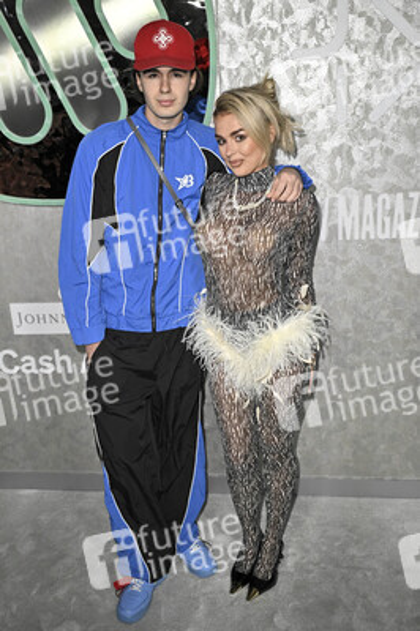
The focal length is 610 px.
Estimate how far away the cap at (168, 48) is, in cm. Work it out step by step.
Opposite edges: (133, 45), (194, 45)
Real size ≈ 17.6 cm
Size in the image = 194 - 133 = 61 px
Distance from the camera = focal length × real size / size in the image = 610 × 17.6 / 61 = 176.0 cm
